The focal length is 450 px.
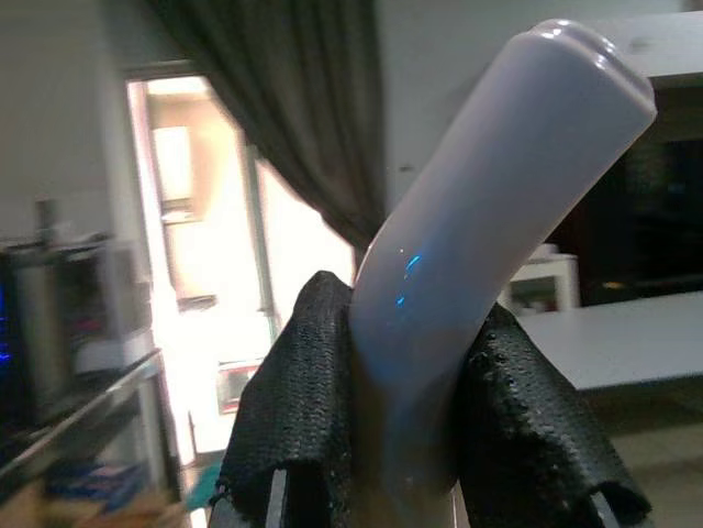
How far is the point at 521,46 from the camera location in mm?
66

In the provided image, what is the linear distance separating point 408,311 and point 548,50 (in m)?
0.042

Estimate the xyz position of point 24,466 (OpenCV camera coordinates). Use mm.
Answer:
(-609, 387, 839)

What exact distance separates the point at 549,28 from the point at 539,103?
1.3 centimetres

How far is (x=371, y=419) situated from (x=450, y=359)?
0.054 feet

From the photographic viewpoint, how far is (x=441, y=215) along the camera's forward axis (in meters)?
0.068

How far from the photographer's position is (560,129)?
6.2 centimetres

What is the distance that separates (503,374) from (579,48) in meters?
0.047

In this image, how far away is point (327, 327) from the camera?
7.0 centimetres

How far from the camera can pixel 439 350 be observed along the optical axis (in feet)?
0.222

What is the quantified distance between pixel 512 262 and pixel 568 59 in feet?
0.098

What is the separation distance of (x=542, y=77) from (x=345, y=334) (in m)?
0.047

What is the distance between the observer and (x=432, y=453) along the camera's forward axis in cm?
7.3

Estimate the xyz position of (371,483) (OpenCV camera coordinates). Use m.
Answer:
(0.004, 0.038, 0.075)

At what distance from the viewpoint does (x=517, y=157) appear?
6.3cm

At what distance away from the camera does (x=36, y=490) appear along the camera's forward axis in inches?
34.48

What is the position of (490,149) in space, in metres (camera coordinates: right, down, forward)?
(0.021, -0.016, 0.065)

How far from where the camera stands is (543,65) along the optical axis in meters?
0.062
